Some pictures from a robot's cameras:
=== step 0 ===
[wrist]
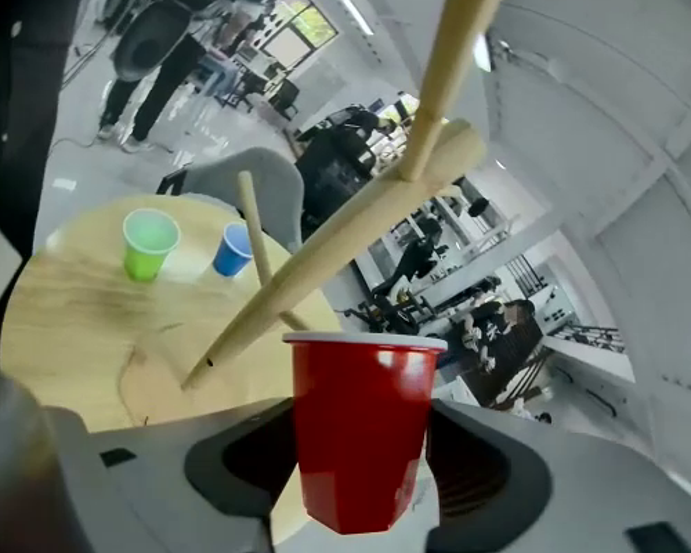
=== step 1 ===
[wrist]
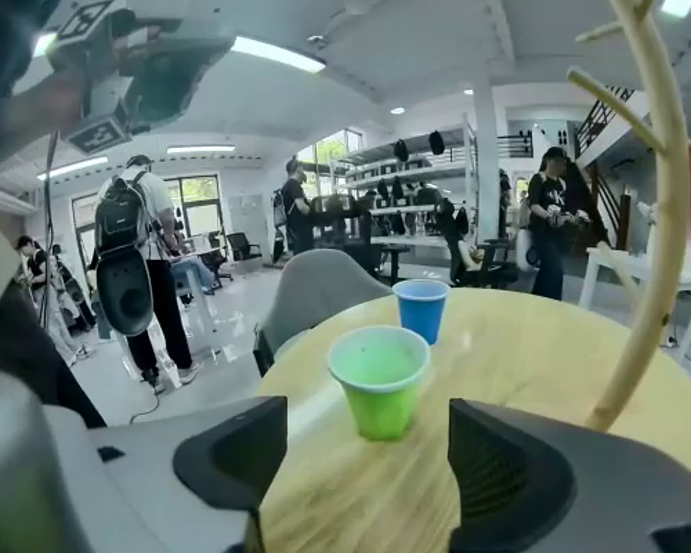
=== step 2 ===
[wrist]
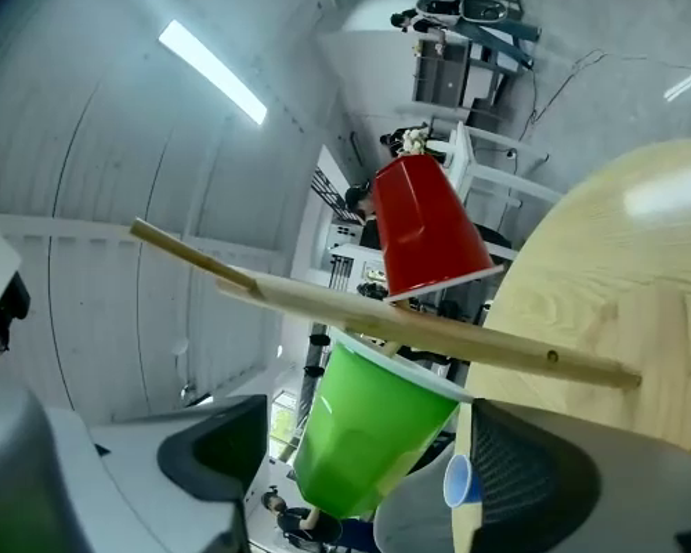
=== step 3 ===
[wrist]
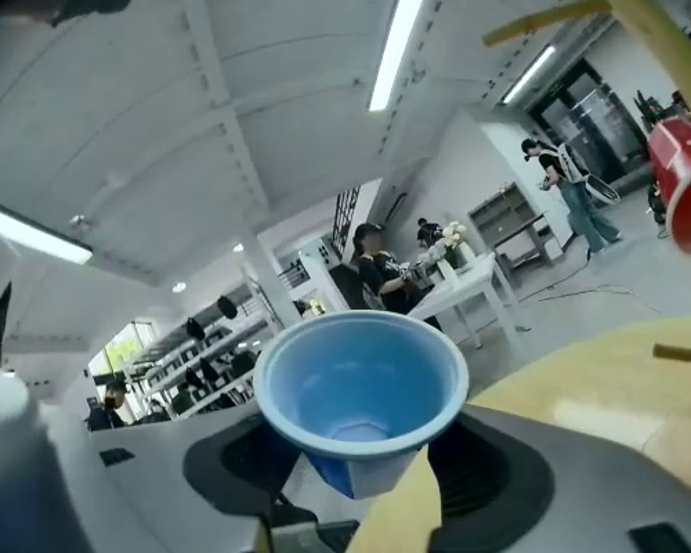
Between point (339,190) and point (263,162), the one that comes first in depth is point (263,162).
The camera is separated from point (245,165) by 198 cm.
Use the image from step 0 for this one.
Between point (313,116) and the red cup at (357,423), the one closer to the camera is the red cup at (357,423).
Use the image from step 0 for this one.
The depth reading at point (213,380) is 25 cm.
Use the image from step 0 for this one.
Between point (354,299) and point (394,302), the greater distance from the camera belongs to point (354,299).
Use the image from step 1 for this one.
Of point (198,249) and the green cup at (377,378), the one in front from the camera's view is the green cup at (377,378).
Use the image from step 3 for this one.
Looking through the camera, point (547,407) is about 17 cm away.
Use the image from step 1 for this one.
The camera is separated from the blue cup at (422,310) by 24 cm.
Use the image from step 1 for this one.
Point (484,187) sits 213 cm from the camera.
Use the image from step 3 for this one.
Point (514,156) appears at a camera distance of 258 cm.
